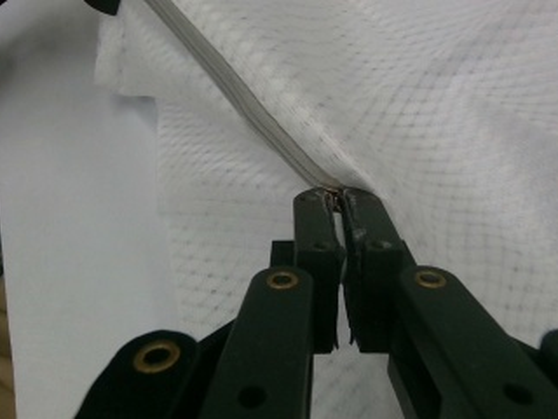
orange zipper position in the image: Not found
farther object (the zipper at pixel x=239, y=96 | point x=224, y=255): Point x=224, y=255
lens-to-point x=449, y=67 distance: 16.3 cm
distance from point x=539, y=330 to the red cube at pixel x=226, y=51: Not in view
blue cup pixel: Not found
